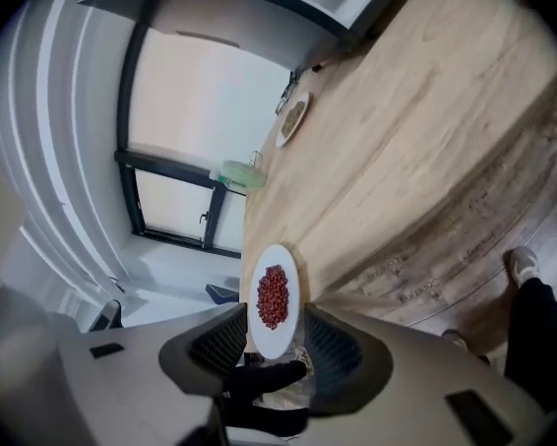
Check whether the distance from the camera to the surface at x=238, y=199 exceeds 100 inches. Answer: no
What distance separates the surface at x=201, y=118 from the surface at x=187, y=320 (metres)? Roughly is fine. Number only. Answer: 1.10
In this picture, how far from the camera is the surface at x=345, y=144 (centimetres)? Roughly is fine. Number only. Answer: 14
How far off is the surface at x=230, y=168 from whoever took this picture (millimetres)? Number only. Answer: 367
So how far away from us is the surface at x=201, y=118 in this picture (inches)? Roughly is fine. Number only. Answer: 31
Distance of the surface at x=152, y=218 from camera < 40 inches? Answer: no
